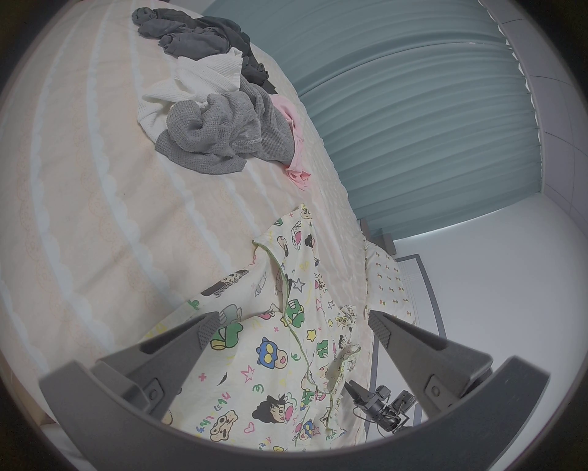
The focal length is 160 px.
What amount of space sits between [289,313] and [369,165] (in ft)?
4.665

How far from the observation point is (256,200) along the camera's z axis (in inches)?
10.77

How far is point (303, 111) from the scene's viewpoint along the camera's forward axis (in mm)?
854

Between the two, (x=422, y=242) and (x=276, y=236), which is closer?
(x=276, y=236)

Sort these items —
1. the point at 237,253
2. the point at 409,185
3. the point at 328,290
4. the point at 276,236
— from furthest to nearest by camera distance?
the point at 409,185 > the point at 328,290 > the point at 276,236 > the point at 237,253

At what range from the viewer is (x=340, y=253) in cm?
57.3

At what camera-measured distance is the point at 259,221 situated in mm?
264

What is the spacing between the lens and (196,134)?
147 mm

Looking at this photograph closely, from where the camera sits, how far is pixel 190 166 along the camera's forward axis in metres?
0.177

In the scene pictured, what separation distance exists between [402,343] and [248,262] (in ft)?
0.665

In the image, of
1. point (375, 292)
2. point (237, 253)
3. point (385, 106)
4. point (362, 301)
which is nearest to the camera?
point (237, 253)

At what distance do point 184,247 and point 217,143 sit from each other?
14.4 cm

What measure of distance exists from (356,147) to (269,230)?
1.322 m

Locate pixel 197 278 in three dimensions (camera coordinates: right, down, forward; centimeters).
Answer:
(-10.8, 4.9, 16.0)

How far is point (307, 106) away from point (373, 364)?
192.0 centimetres

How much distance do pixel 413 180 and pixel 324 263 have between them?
136.2cm

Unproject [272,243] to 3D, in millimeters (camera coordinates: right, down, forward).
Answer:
(-33, 12, 255)

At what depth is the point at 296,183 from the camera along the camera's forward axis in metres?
0.436

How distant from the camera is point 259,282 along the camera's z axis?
220 mm

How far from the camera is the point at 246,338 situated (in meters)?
0.180

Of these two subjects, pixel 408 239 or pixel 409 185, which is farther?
pixel 408 239

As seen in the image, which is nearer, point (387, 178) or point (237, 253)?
point (237, 253)

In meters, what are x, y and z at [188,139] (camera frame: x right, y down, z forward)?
(-0.115, -0.105, 0.139)
